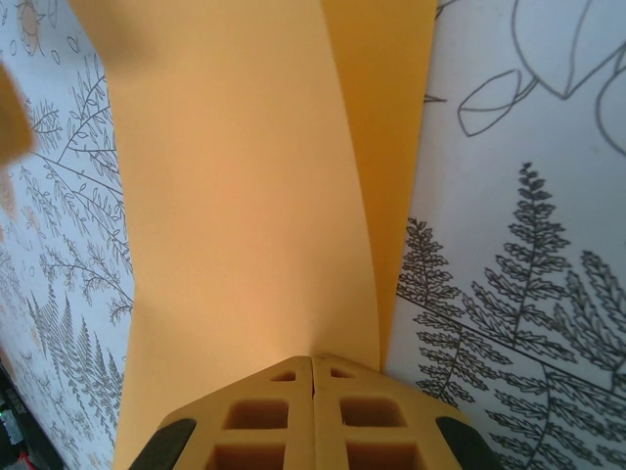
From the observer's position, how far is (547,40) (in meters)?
0.048

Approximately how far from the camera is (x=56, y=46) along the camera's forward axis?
0.424 feet

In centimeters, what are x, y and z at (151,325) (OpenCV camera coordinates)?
(-6.0, 3.4, 14.2)

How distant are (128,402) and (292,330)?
0.130 m

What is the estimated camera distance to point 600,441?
0.057 metres

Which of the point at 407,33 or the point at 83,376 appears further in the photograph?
the point at 83,376

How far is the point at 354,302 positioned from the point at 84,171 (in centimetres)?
12.1

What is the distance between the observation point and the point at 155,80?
0.098 m

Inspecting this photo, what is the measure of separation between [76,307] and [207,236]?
13.8 centimetres

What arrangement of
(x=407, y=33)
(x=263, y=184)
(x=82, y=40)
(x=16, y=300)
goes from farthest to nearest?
(x=16, y=300) → (x=82, y=40) → (x=263, y=184) → (x=407, y=33)

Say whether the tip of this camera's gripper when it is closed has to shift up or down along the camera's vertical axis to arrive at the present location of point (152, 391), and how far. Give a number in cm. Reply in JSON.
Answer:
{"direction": "down", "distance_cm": 3.0}

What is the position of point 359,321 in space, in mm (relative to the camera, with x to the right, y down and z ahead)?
(9, 18, 79)

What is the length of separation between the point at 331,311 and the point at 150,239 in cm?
7.2

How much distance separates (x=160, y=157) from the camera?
0.106 metres

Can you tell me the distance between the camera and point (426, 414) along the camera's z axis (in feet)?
0.211

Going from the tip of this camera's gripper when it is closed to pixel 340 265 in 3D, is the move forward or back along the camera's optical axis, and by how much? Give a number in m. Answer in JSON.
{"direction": "back", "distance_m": 0.017}

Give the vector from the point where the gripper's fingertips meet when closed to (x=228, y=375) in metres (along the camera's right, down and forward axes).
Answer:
(-0.027, 0.009, 0.023)

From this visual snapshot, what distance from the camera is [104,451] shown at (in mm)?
248

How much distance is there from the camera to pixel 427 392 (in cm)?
7.5

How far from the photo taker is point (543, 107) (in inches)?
1.97

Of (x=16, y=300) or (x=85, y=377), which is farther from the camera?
(x=16, y=300)

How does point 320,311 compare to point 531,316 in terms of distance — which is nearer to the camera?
point 531,316

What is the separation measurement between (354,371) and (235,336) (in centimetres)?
4.2

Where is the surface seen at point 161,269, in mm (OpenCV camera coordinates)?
(-50, 12, 125)

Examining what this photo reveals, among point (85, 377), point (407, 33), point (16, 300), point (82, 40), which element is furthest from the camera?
point (16, 300)

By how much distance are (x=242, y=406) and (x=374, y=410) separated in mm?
25

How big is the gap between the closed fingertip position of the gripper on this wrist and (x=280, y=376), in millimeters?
16
